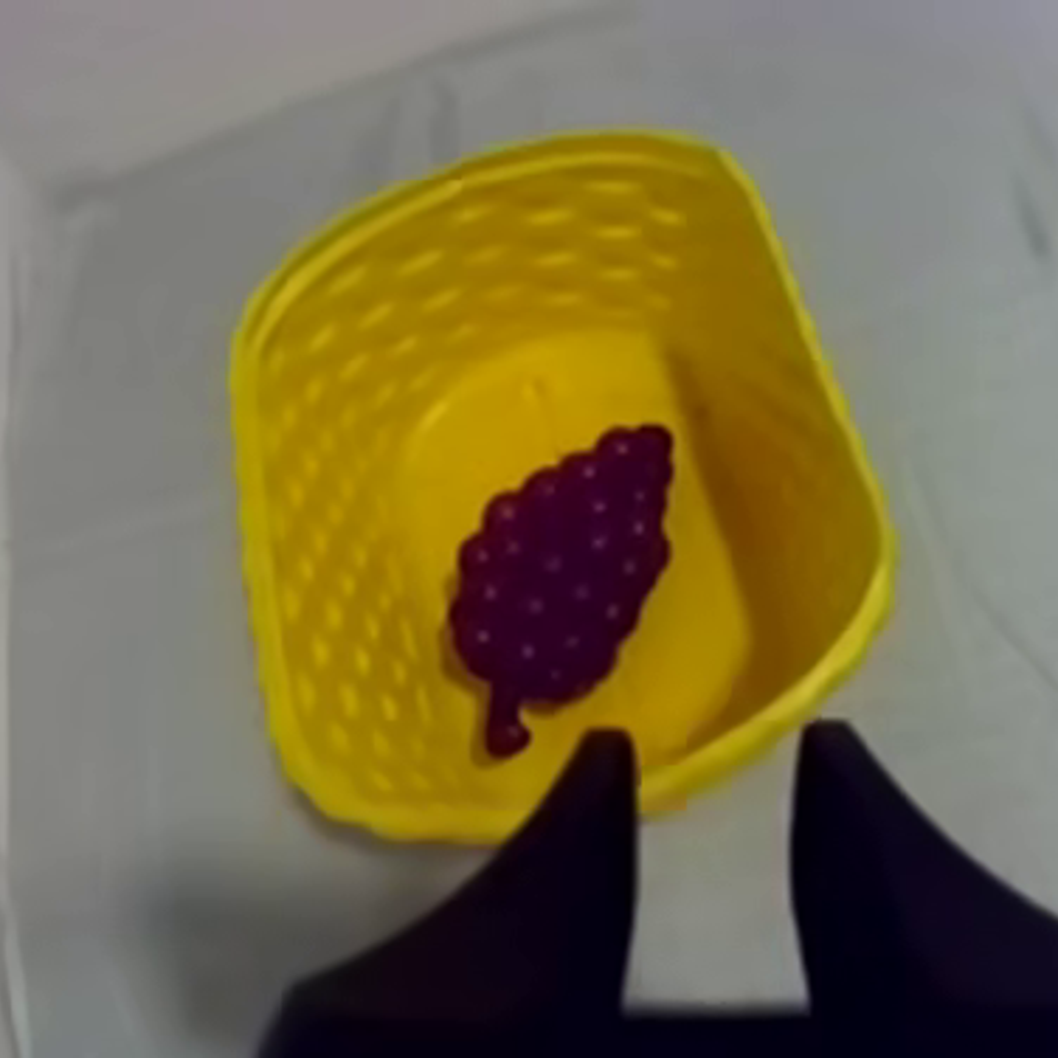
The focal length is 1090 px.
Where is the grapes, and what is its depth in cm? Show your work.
Location: (564, 564)
Opposite edges: (487, 691), (641, 426)
Span in the image = √((641 − 487)² + (691 − 426)²) = 306 px
Real span ≈ 11.7 cm
Distance from the camera = focal length × real span / span in the image = 1090 × 11.7 / 306 = 41.7 cm
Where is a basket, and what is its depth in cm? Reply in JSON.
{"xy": [319, 339], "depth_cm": 39.7}
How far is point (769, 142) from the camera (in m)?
0.499
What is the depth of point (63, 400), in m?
0.512
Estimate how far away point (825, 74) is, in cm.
50.9
